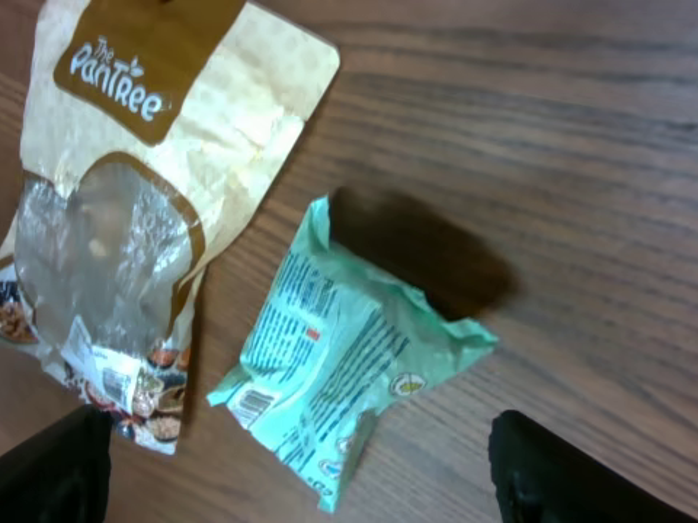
Sighting down the gripper, is the green packet within 0.8 inches of that line?
nope
